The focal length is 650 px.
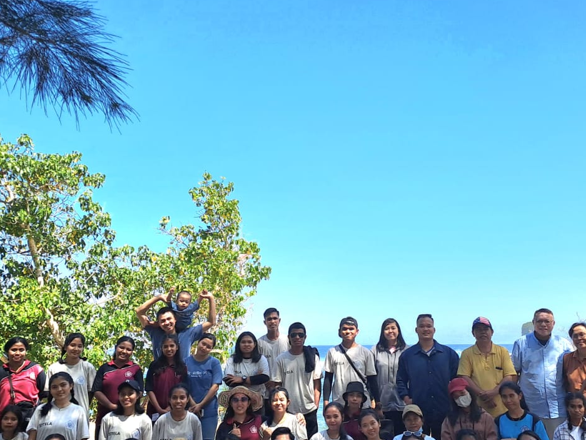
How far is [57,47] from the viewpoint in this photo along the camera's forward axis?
241 centimetres

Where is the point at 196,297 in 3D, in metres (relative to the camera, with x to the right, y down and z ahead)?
(-1.99, 1.61, 13.51)

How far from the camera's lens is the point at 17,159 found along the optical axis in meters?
11.8

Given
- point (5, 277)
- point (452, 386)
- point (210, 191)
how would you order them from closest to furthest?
point (452, 386), point (5, 277), point (210, 191)

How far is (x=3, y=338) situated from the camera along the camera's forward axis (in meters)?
10.7

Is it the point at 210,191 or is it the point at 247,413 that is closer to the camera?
the point at 247,413

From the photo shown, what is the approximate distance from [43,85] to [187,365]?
413cm

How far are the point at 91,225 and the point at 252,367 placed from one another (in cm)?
732

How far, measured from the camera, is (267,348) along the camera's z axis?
6326 millimetres

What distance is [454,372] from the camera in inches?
235

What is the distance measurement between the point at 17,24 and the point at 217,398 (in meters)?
4.54

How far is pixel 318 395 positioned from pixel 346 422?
21.4 inches

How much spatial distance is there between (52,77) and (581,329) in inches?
194

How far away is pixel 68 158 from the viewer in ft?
40.1

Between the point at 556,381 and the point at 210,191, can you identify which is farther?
the point at 210,191

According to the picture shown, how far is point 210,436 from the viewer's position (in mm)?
6154

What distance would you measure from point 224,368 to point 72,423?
1.59m

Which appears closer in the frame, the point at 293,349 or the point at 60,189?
the point at 293,349

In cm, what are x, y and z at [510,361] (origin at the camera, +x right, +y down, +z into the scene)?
(200, 130, 592)

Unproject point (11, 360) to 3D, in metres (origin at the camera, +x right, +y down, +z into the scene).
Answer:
(-2.57, 1.29, 6.00)

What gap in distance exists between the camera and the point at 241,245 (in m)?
14.5

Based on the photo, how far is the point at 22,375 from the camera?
597 cm

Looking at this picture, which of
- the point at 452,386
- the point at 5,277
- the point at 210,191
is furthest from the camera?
the point at 210,191
